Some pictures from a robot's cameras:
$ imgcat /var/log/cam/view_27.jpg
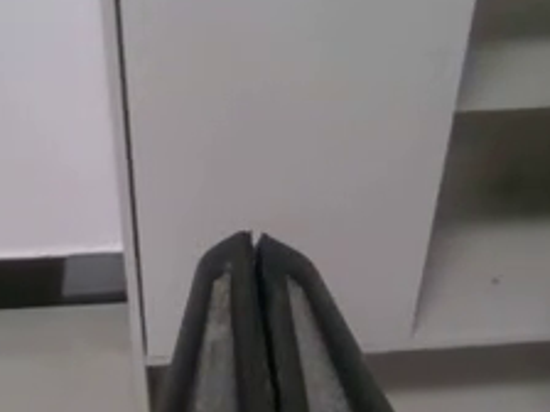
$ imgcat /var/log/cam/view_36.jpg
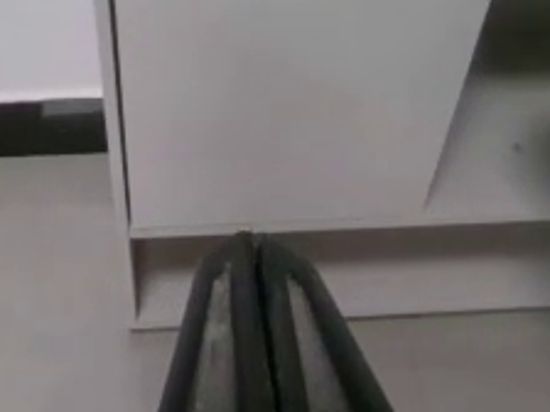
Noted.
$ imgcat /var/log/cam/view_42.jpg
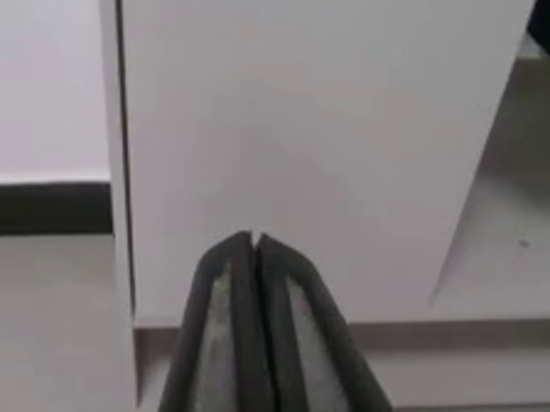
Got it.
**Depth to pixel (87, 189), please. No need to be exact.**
It's 709 millimeters away.

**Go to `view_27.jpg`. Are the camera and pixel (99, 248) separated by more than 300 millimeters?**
yes

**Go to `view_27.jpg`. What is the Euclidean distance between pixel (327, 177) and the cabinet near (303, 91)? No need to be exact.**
About 64 millimeters.

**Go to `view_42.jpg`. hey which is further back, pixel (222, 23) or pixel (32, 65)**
I think pixel (32, 65).

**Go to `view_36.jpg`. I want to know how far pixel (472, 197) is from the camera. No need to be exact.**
Its depth is about 598 millimeters.

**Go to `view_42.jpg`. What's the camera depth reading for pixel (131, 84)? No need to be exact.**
About 411 millimeters.

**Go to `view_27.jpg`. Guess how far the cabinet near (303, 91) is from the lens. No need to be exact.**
It's 497 millimeters away.

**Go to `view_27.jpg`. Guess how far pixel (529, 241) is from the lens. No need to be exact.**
Its depth is about 733 millimeters.

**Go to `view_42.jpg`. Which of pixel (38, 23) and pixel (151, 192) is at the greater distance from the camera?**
That would be pixel (38, 23).

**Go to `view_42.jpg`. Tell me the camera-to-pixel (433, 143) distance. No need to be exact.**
Its depth is about 468 millimeters.

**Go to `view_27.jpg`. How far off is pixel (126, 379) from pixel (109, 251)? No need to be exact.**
It comes to 134 millimeters.

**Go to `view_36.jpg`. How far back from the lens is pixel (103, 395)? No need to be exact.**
That's 582 millimeters.

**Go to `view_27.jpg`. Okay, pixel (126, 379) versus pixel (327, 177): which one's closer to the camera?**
Pixel (327, 177) is the nearer one.

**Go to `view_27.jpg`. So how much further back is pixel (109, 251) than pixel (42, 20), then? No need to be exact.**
Just about 118 millimeters.

